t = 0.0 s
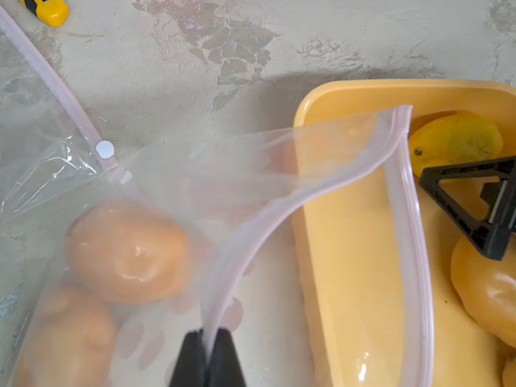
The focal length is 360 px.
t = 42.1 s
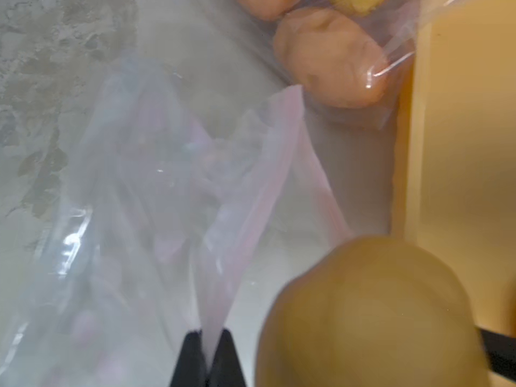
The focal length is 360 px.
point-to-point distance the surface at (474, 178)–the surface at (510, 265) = 65 mm
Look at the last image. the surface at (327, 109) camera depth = 308 mm
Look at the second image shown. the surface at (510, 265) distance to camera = 309 mm
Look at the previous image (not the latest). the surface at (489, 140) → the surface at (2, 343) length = 442 mm
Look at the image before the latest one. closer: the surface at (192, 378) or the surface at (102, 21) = the surface at (192, 378)
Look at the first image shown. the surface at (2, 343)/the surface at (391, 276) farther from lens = the surface at (391, 276)
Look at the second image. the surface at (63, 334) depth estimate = 292 mm
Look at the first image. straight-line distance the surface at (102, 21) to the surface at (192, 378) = 365 mm
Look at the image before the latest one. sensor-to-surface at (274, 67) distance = 384 mm
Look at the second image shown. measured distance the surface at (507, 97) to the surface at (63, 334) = 406 mm
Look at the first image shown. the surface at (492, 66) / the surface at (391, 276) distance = 302 mm
